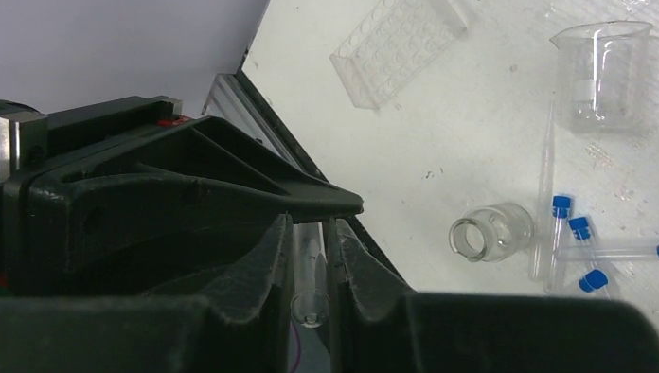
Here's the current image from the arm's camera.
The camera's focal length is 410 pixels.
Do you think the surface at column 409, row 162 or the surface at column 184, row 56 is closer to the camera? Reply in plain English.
The surface at column 409, row 162, it seems.
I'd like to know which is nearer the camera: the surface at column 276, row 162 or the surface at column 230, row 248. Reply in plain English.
The surface at column 230, row 248 sits closer.
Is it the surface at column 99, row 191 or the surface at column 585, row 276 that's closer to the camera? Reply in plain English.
The closer one is the surface at column 99, row 191.
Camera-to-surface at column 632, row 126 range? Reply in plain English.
Close to 0.307 m.
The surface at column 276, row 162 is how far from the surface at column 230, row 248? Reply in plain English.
They're about 0.047 m apart.
